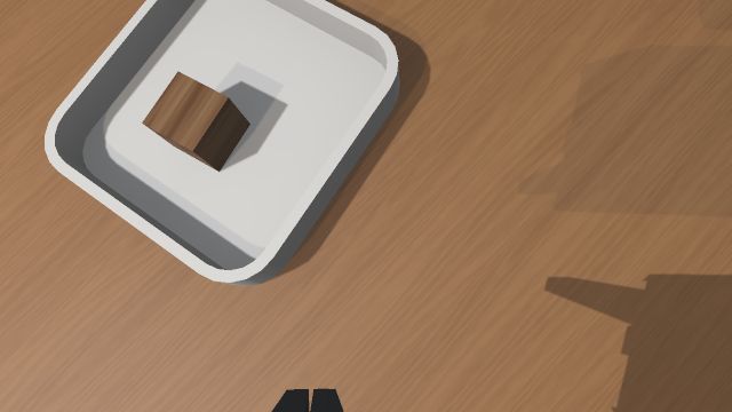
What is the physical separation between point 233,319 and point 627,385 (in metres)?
0.173

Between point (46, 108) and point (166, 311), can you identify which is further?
point (46, 108)

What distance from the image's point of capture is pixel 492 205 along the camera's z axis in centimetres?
21.4

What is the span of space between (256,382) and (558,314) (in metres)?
0.137

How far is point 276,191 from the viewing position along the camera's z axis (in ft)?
0.731

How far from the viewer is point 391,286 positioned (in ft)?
0.687

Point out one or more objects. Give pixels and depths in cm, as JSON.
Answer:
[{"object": "tray", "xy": [284, 145], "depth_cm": 22.8}, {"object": "block", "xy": [197, 120], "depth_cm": 20.4}]

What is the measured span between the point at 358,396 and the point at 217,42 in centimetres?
19.3

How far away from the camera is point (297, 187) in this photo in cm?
22.2

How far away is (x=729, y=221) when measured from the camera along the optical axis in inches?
7.95

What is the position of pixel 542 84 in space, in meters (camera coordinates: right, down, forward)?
(0.087, -0.060, 0.226)

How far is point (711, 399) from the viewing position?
0.186 metres

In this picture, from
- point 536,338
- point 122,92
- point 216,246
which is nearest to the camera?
point 536,338

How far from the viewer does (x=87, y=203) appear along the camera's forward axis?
23.4 cm

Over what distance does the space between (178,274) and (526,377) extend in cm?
16.5

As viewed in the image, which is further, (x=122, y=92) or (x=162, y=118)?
(x=122, y=92)

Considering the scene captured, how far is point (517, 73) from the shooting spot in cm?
22.9

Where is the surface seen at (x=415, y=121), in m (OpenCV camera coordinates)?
(0.025, -0.042, 0.228)
